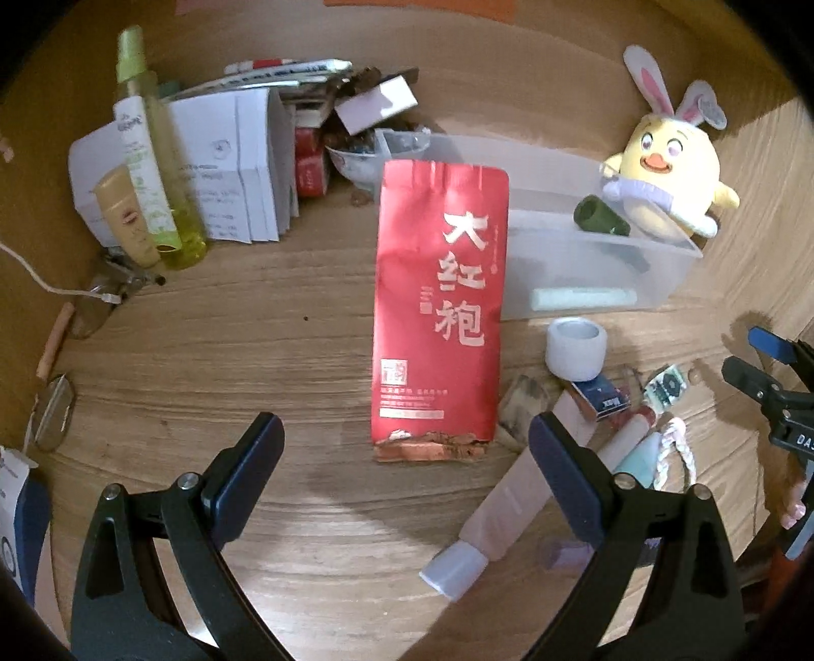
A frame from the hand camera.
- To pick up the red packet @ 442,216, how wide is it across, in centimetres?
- 5.4 cm
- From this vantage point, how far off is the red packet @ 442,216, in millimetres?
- 120 mm
